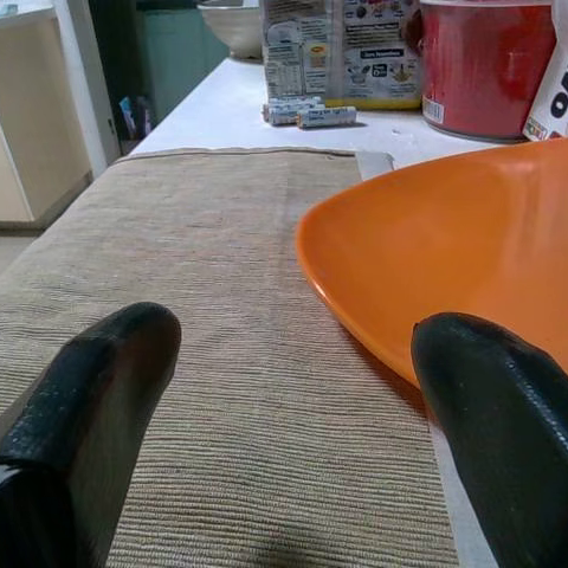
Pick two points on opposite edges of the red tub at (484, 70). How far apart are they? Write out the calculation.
Actual size ≈ 8.3 cm
Edges: (423, 70), (544, 70)
Apparent size = 544 - 423 = 121 px
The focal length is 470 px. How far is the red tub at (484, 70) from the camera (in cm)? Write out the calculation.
Distance = focal length * actual size / apparent size = 470 * 8.3 / 121 = 32.2 cm
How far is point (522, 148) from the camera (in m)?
0.272
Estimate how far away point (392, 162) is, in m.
0.308
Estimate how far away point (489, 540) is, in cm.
7.7
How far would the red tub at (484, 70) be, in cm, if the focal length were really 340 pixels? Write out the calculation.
Distance = focal length * actual size / apparent size = 340 * 8.3 / 121 = 23.3 cm
